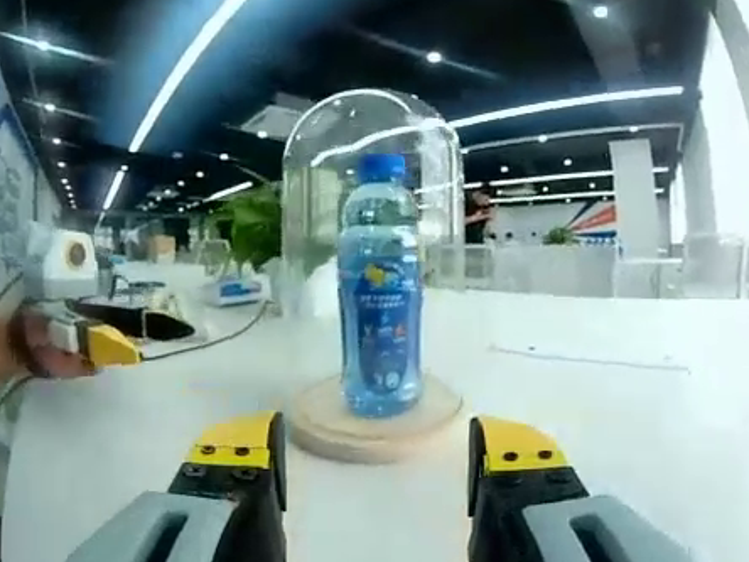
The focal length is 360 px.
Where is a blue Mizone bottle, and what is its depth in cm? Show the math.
Location: (382, 286)
Endpoints: (338, 286), (422, 286)
Size in the image = 422 - 338 = 84 px
Real size: about 6.3 cm
Distance from the camera = focal length * real size / size in the image = 360 * 6.3 / 84 = 27.0 cm
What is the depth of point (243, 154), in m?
5.081
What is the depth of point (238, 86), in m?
3.440
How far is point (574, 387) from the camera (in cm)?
31.7
